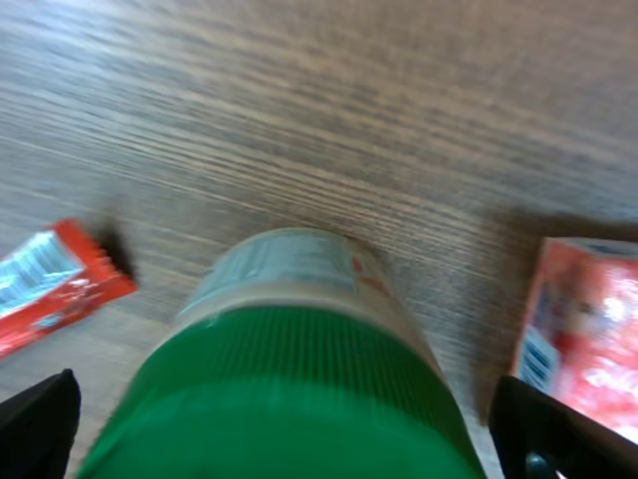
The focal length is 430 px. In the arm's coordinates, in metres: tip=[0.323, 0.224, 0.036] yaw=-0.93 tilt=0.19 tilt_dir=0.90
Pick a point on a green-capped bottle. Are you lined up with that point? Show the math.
Green-capped bottle: at (289, 359)
Going straight down, the gripper lands at: (291, 309)
Offset right in the picture ≈ 0.002 m
Offset up in the picture ≈ 0.023 m, after correcting for the viewing angle (in raw pixels, the point is below the landing spot)
Picture right, in the arm's axes = (cos(yaw), sin(yaw)) = (cos(-0.93), sin(-0.93)) = (0.598, -0.802)
Picture up, in the arm's axes = (-sin(yaw), cos(yaw)) = (0.802, 0.598)
Move = offset right × picture right + offset up × picture up = 0.002 × (0.598, -0.802) + 0.023 × (0.802, 0.598) = (0.020, 0.012) m
Target = tip + move = (0.323, 0.224) + (0.020, 0.012) = (0.343, 0.236) m
Length of the move = √(0.020² + 0.012²) = 0.023 m
Lined up (within 0.02 m)? 0.023 ≥ 0.02, so no
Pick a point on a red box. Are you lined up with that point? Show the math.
Red box: at (608, 331)
Going straight down, the gripper lands at: (291, 309)
Offset right in the picture ≈ 0.080 m
Offset up in the picture ≈ 0.009 m, after correcting for the viewing angle (in raw pixels, the point is below the landing spot)
Picture right, in the arm's axes = (cos(yaw), sin(yaw)) = (cos(-0.93), sin(-0.93)) = (0.598, -0.802)
Picture up, in the arm's axes = (-sin(yaw), cos(yaw)) = (0.802, 0.598)
Move = offset right × picture right + offset up × picture up = 0.080 × (0.598, -0.802) + 0.009 × (0.802, 0.598) = (0.055, -0.059) m
Target = tip + move = (0.323, 0.224) + (0.055, -0.059) = (0.378, 0.165) m
Length of the move = √(0.055² + (-0.059)²) = 0.081 m
Lined up (within 0.02 m)? 0.081 ≥ 0.02, so no
